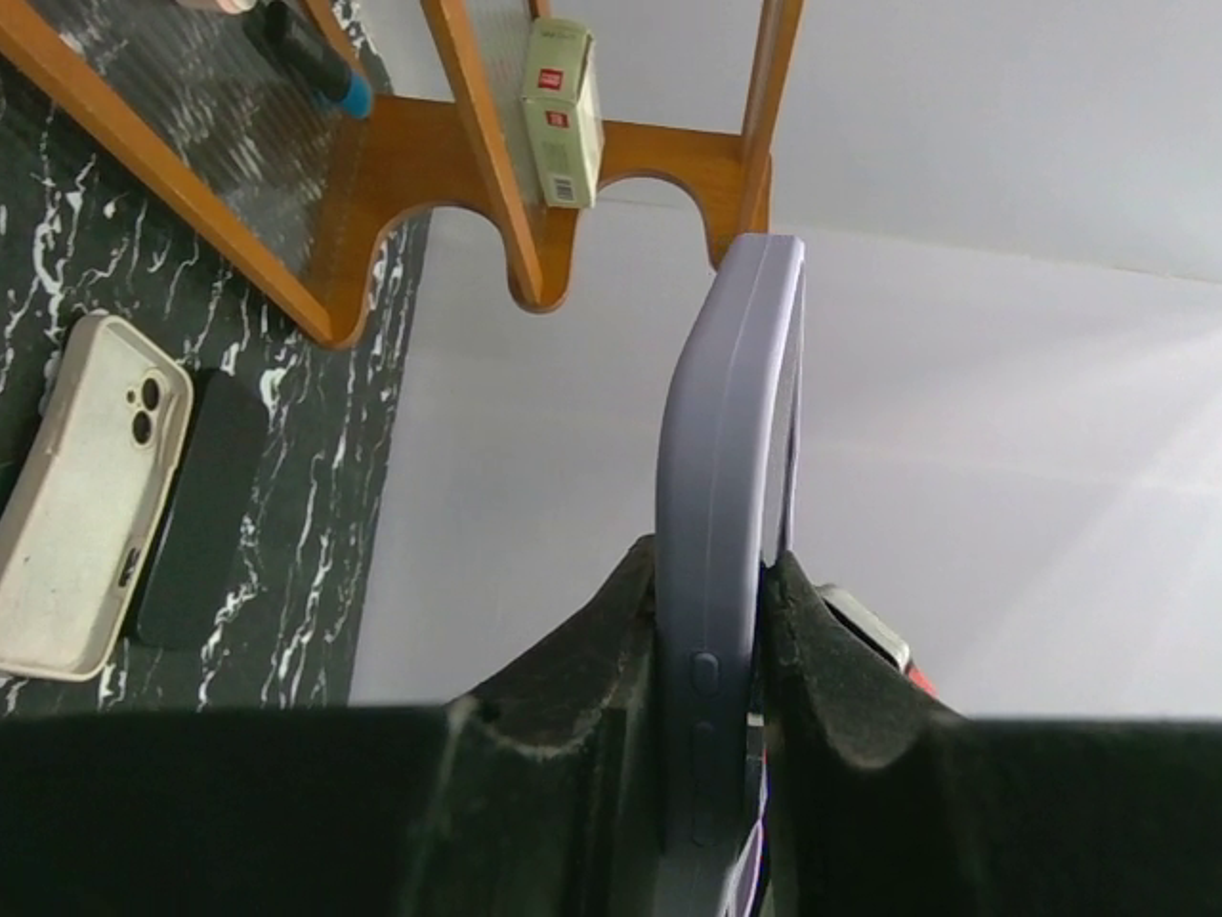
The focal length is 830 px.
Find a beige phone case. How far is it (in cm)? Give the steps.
Position in the image: (58, 574)
Endpoints: (19, 672), (151, 342)
Apparent span = √((151 − 19)² + (672 − 342)²) = 355 px
Real span ≈ 15.2 cm
Depth = focal length × real span / apparent span = 830 × 15.2 / 355 = 35.5 cm
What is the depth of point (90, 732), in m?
0.034
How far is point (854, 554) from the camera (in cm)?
81.0
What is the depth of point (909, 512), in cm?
82.2
